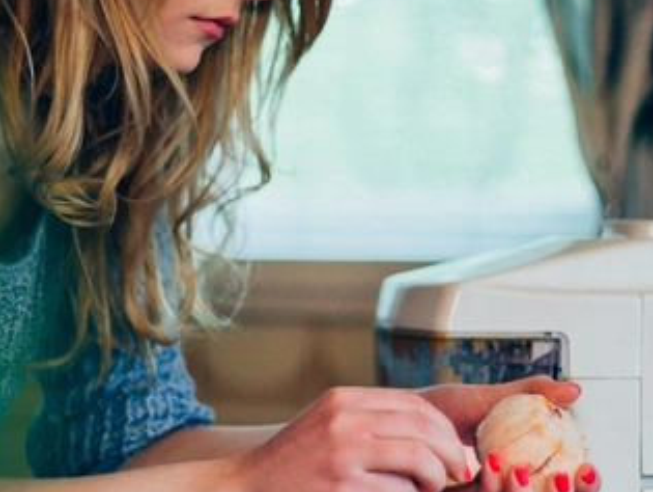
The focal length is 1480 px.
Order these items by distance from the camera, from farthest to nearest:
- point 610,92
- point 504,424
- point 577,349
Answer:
point 610,92 → point 577,349 → point 504,424

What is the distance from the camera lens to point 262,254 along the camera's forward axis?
5.52ft

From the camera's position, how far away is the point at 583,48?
4.96 feet

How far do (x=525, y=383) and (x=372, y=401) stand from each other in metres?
0.15

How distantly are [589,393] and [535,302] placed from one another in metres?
0.06

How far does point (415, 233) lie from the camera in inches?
64.8

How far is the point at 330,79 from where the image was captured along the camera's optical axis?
168 centimetres

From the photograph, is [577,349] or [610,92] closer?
[577,349]

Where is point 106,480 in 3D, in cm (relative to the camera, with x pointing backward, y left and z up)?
(-69, 10, -11)

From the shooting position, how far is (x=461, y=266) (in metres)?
0.92

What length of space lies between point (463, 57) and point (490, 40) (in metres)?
0.03

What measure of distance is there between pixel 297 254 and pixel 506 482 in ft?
3.20

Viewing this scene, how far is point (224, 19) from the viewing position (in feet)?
2.76

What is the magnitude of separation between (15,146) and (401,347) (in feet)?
0.92

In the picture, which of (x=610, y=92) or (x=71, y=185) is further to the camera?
(x=610, y=92)

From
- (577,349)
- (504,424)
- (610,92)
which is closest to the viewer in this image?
(504,424)

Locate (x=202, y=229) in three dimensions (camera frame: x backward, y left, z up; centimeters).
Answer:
(-178, 15, 2)

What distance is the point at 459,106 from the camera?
1652 millimetres

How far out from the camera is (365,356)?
1.62 metres

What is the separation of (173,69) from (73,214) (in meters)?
0.10

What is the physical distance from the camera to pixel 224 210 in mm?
996

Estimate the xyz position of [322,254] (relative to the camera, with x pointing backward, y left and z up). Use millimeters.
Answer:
(-1663, 5, -9)

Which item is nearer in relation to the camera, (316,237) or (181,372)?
(181,372)
